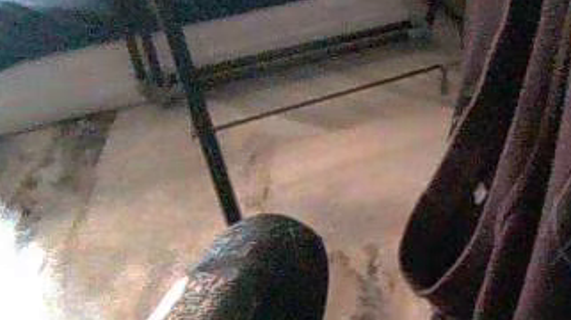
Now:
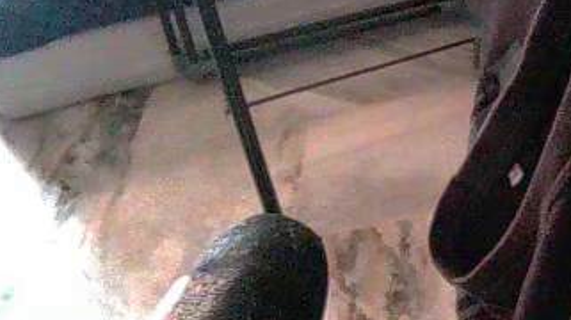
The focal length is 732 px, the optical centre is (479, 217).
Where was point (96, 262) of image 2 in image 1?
[57, 287]
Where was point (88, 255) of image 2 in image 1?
[48, 280]
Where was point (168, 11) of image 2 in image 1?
[134, 36]
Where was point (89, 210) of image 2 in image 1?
[51, 235]
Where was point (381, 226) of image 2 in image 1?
[349, 250]
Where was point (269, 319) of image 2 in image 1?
on the gripper
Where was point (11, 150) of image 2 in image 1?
out of view
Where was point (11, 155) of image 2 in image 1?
out of view
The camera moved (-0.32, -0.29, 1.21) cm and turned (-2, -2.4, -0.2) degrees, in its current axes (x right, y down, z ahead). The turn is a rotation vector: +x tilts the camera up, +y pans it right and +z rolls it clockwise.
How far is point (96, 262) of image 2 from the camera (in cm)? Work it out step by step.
Match in image 1: (57, 287)
Lens distortion: small
Corrected for the turn = (57, 287) rotated by (2, 2.4, 0.2) degrees = (98, 259)
Disparity in y = 259 - 262 = -3 px, too small to triangulate
Depth by eye ~ 103.9 cm
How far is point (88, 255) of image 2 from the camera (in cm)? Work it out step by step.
Match in image 1: (48, 280)
Lens distortion: small
Corrected for the turn = (48, 280) rotated by (2, 2.4, 0.2) degrees = (89, 252)
Disparity in y = 252 - 255 = -3 px, too small to triangulate
Depth by eye ~ 104.7 cm
